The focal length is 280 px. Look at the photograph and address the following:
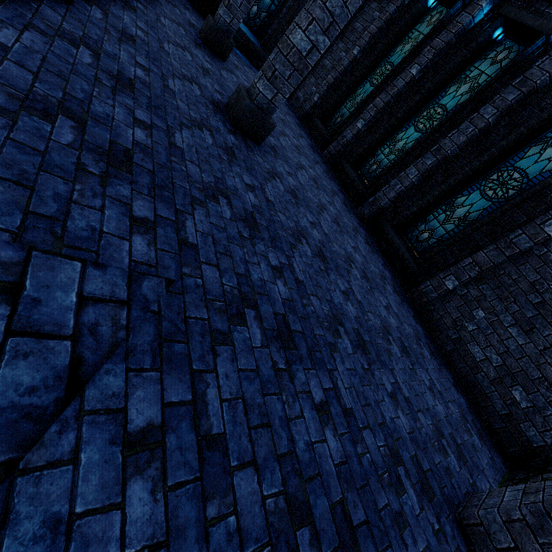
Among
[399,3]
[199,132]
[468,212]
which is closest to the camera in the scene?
[199,132]

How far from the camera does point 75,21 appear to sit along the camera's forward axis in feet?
10.4

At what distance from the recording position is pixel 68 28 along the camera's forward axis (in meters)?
2.98

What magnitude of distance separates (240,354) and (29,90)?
8.38ft

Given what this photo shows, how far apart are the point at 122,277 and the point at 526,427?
685 centimetres

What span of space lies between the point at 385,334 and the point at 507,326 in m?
2.95

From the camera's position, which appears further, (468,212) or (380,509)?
(468,212)

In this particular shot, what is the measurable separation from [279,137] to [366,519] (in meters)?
7.35

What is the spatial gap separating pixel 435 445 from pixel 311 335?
2249mm

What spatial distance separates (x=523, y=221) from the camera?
5.77 meters

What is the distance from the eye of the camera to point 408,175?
7500 mm

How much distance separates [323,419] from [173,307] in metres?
1.53

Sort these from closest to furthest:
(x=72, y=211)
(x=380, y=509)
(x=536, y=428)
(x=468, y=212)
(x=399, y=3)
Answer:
1. (x=72, y=211)
2. (x=380, y=509)
3. (x=536, y=428)
4. (x=468, y=212)
5. (x=399, y=3)

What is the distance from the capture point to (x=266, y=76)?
457cm

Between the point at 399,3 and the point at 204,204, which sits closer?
the point at 204,204

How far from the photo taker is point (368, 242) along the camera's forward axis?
24.1 feet

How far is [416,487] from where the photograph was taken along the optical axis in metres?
2.66

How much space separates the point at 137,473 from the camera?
49.3 inches

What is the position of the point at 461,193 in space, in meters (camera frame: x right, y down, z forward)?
(4.66, -2.07, 6.95)

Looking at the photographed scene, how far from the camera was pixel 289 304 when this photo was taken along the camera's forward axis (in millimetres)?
2939

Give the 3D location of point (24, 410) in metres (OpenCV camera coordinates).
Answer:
(-1.03, 0.55, 1.13)

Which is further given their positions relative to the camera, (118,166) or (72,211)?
(118,166)

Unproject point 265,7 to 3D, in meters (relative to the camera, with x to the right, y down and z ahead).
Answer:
(-0.39, -9.66, 9.92)
